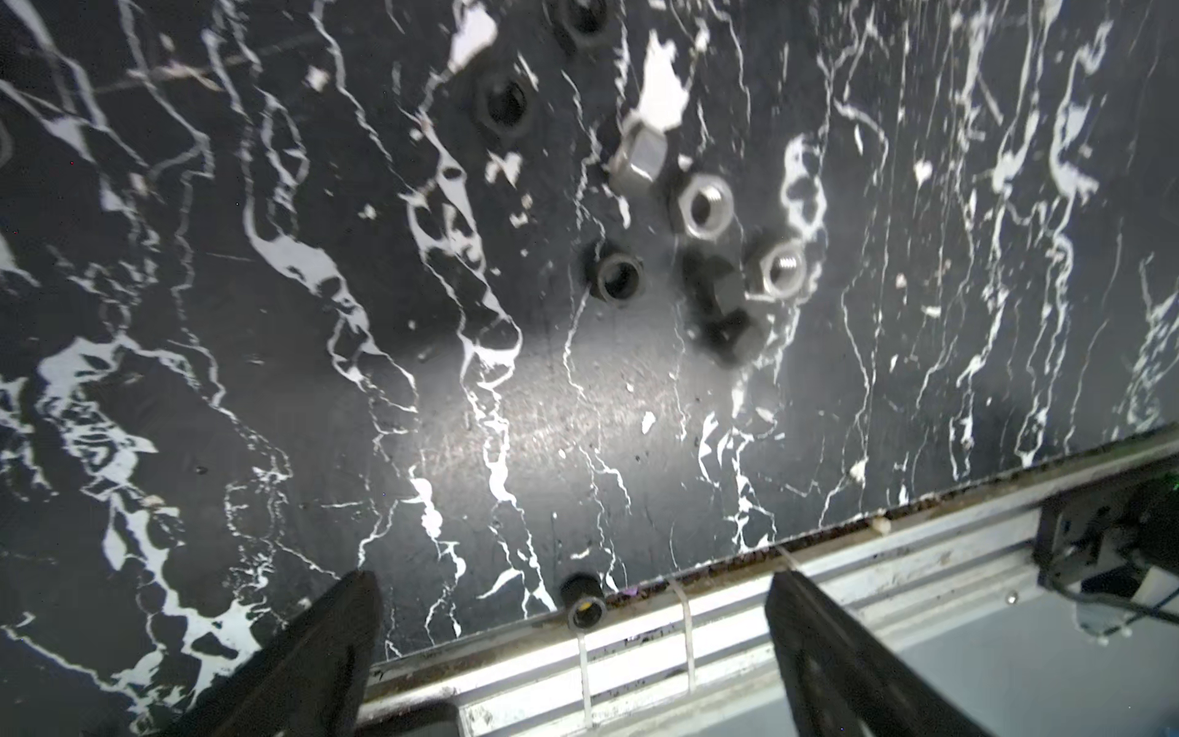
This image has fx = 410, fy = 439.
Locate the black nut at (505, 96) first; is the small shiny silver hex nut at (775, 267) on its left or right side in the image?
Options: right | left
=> right
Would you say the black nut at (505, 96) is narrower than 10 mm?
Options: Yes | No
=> No
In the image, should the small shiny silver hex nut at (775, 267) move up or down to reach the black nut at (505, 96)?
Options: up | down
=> up
